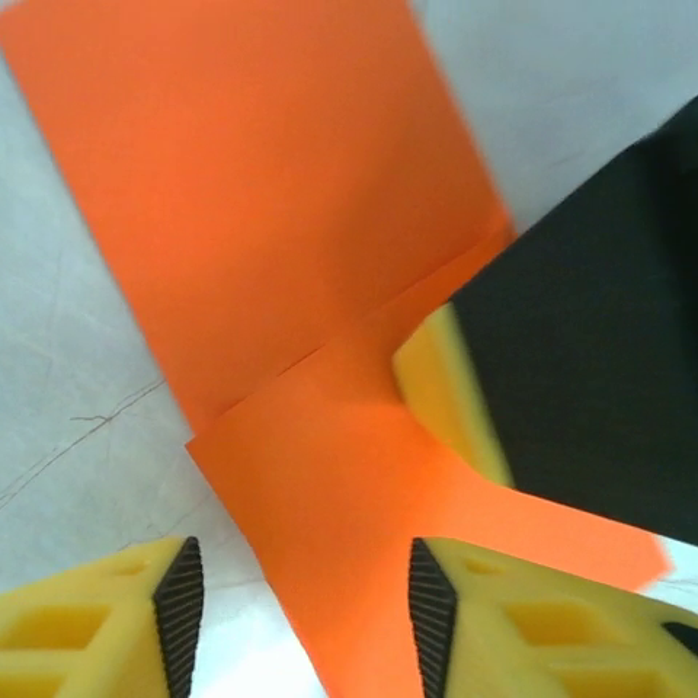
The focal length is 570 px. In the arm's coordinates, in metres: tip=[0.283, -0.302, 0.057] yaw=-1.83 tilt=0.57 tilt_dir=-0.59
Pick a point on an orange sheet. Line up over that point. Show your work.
Orange sheet: pixel (268, 159)
Going straight down, the gripper lands at: (268, 518)
Error right in the picture ≈ 0.001 m
Error up in the picture ≈ 0.084 m
Picture right, in the arm's axes = (cos(yaw), sin(yaw)) = (cos(-1.83), sin(-1.83)) = (-0.256, -0.967)
Picture up, in the arm's axes = (-sin(yaw), cos(yaw)) = (0.967, -0.256)
Move = error right * picture right + error up * picture up = 0.001 * (-0.256, -0.967) + 0.084 * (0.967, -0.256) = (0.081, -0.022) m
New position = tip + move = (0.283, -0.302) + (0.081, -0.022) = (0.364, -0.324) m
Length of the move = sqrt(0.081^2 + (-0.022)^2) = 0.084 m
Already lined up (within 0.02 m)? 0.084 >= 0.02, so no
